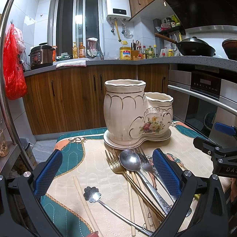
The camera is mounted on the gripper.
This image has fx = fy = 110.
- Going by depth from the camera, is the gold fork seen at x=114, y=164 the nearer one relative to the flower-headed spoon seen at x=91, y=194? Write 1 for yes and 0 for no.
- 0
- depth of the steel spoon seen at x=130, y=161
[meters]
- roughly 0.204 m
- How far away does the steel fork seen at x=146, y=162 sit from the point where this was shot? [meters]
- roughly 0.222 m
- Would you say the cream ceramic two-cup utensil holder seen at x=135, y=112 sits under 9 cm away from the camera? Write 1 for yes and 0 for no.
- 0
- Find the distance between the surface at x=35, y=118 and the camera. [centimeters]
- roughly 94.5 cm
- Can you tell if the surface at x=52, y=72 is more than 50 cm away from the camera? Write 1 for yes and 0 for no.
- 1
